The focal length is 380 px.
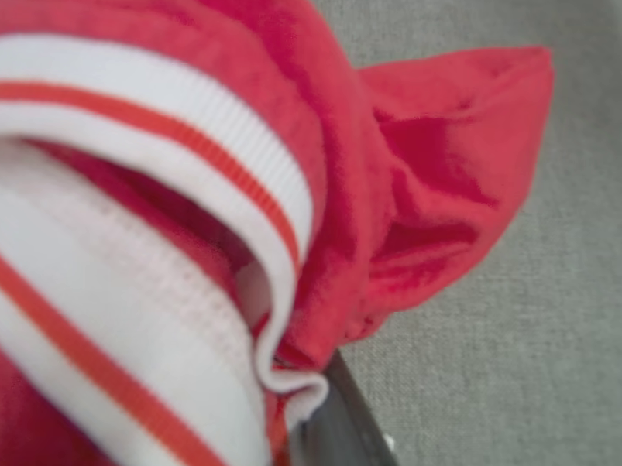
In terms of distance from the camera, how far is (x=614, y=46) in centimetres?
16.1

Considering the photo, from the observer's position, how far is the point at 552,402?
0.367ft

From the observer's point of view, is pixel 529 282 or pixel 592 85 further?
pixel 592 85

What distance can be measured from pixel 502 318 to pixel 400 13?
0.113 metres

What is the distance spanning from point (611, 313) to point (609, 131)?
0.067 metres

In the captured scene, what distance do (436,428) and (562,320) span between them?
0.051m

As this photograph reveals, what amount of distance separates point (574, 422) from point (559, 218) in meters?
0.061

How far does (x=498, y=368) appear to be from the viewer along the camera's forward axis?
0.112 metres

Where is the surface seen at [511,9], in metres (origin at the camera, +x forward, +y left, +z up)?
(0.155, -0.078, 0.087)

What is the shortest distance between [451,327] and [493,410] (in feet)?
0.078

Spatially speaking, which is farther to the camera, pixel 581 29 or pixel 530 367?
pixel 581 29

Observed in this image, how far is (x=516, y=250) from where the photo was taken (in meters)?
0.124

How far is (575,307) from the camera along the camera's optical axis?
0.122 metres

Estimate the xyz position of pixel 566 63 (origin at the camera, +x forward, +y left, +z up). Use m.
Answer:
(0.152, -0.096, 0.064)

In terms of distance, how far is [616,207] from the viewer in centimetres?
13.7

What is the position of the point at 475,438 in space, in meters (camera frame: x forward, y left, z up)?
(0.104, -0.043, -0.054)

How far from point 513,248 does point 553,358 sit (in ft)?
0.108

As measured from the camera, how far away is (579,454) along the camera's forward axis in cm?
10.9

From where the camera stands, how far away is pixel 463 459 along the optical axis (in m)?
0.102

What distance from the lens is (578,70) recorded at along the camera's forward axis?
0.152 m
